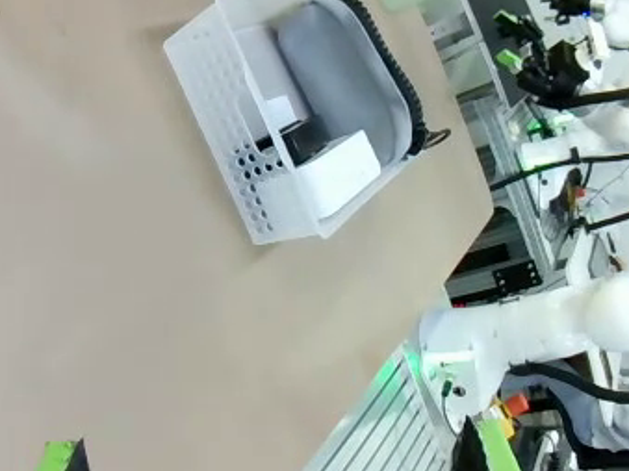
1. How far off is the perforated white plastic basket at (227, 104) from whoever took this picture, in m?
Roughly 0.534 m from the viewpoint.
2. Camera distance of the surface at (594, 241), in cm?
Its depth is about 238.6 cm.
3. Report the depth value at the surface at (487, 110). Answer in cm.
204.4 cm from the camera.
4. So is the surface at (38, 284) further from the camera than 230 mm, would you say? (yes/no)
yes
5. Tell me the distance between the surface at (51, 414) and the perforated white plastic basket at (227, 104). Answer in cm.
That's roughly 28.1 cm.
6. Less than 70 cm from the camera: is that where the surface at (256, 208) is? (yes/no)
yes
